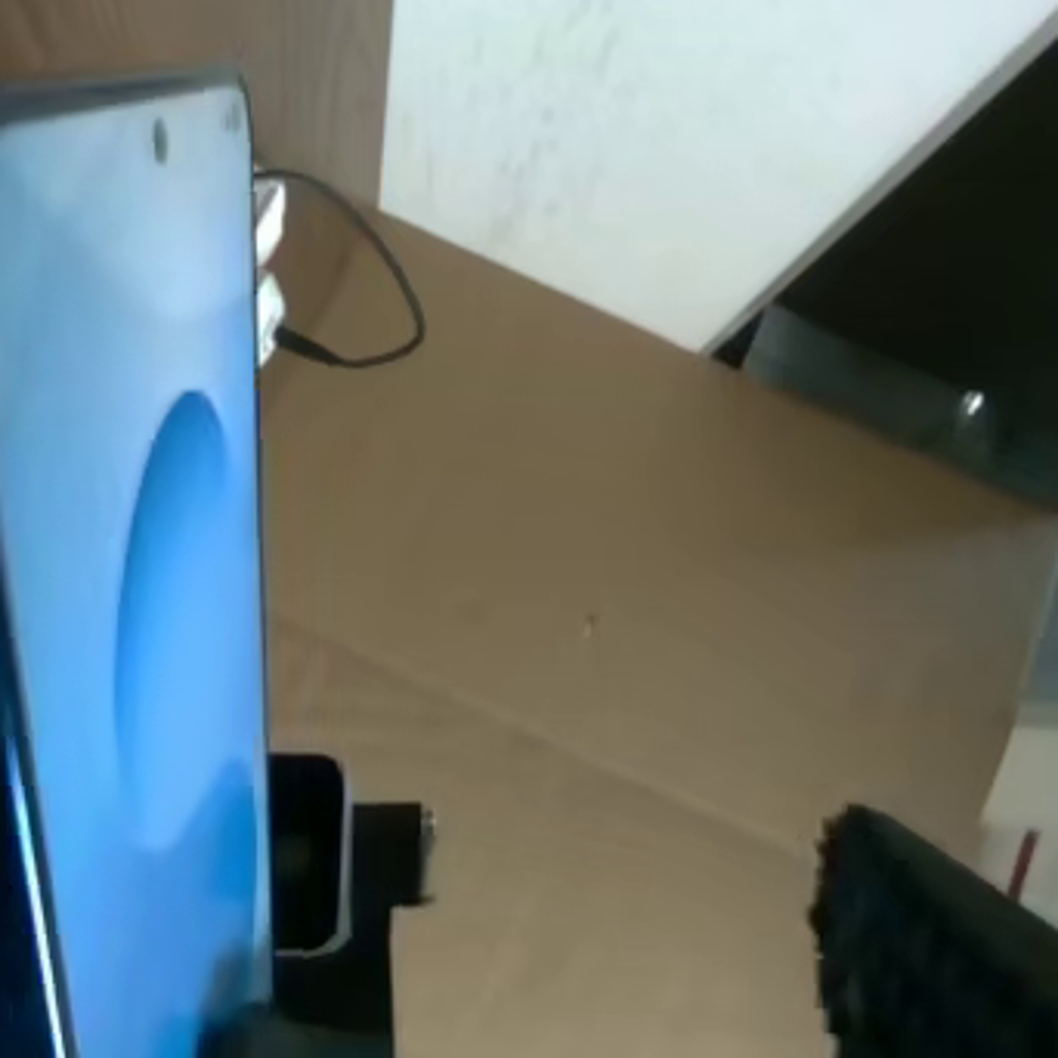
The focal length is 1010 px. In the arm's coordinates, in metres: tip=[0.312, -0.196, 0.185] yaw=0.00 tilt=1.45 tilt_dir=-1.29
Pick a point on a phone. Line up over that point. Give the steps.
Phone: at (109, 564)
Going straight down, the gripper lands at: (154, 733)
Gap right in the picture ~ 0.019 m, ignoring height (the point only appears left of the landing spot because of the viewpoint)
Gap up in the picture ~ 0.017 m
Picture right, in the arm's axes = (cos(yaw), sin(yaw)) = (cos(0.00), sin(0.00)) = (1.000, 0.000)
Picture up, in the arm's axes = (-sin(yaw), cos(yaw)) = (0.000, 1.000)
Move = gap right * picture right + gap up * picture up = 0.019 * (1.000, 0.000) + 0.017 * (0.000, 1.000) = (0.019, 0.017) m
Goal = tip + move = (0.312, -0.196) + (0.019, 0.017) = (0.331, -0.179) m
Distance to move = sqrt(0.019**2 + 0.017**2) = 0.025 m
Lined up to begin with (within 0.02 m)? 0.025 >= 0.02, so no
